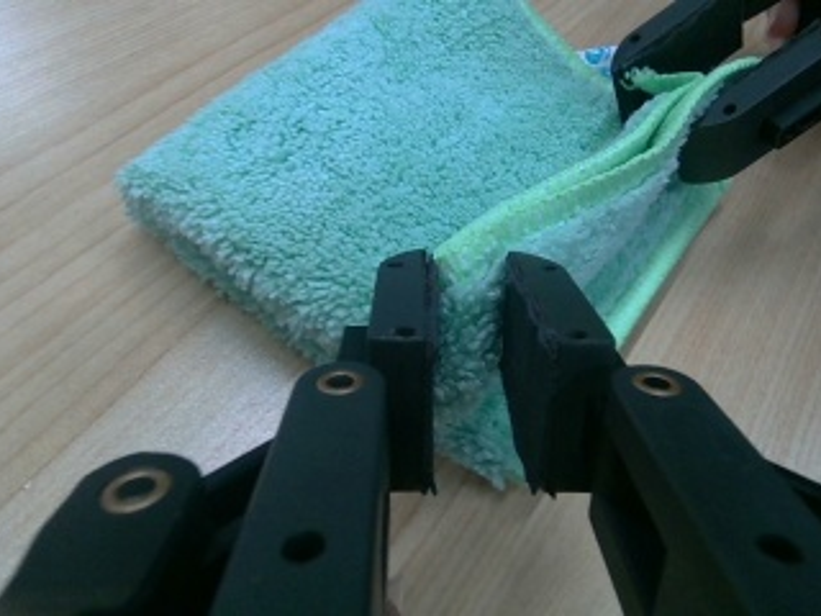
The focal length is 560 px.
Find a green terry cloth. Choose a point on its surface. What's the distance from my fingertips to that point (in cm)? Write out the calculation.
Where the fingertips would meet: pixel (455, 284), depth ≈ 10.8 cm
Green terry cloth: pixel (429, 134), depth ≈ 15.2 cm
Forward = object depth − fingertip depth = 15.2 − 10.8 = 4.4 cm
Right of the fingertips ≈ -0.5 cm
Down from the fingertips ≈ -4.3 cm
Straight-line distance = √(forward² + right² + down²) = √(4.4² + (-0.5)² + (-4.3)²) = 6.2 cm
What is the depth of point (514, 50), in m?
0.17
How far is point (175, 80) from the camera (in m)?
0.18
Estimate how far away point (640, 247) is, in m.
0.14
